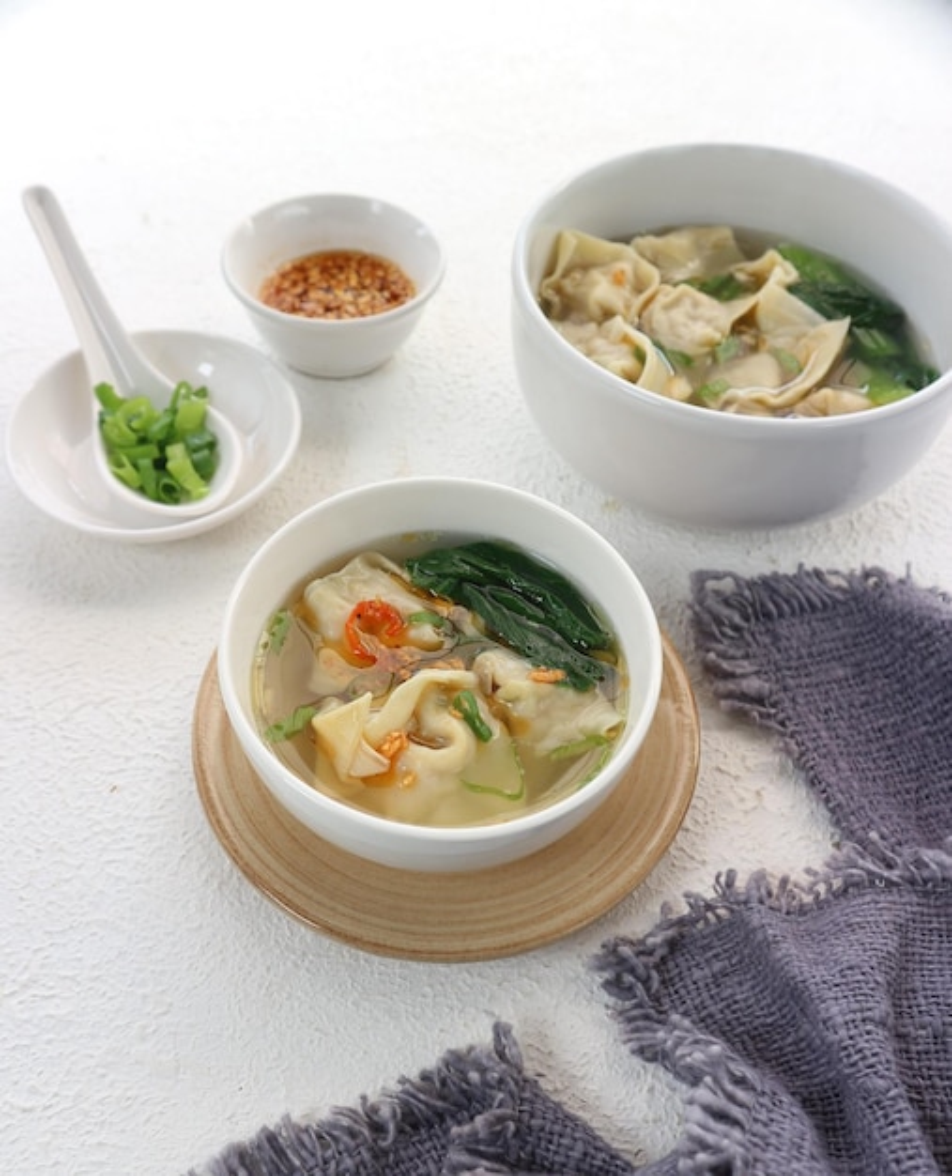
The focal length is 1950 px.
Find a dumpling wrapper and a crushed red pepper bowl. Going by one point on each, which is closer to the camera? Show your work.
Dumpling wrapper: pixel (419, 756), depth ≈ 54.0 cm
Crushed red pepper bowl: pixel (368, 260), depth ≈ 72.2 cm
Depths: 54.0 < 72.2
Closer to the camera: dumpling wrapper
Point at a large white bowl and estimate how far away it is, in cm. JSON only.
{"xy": [444, 523], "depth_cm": 58.2}
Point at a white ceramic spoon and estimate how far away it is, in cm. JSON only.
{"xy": [121, 359], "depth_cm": 67.4}
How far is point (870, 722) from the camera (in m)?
0.588
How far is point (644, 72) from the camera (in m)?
0.882
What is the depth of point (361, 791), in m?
0.537
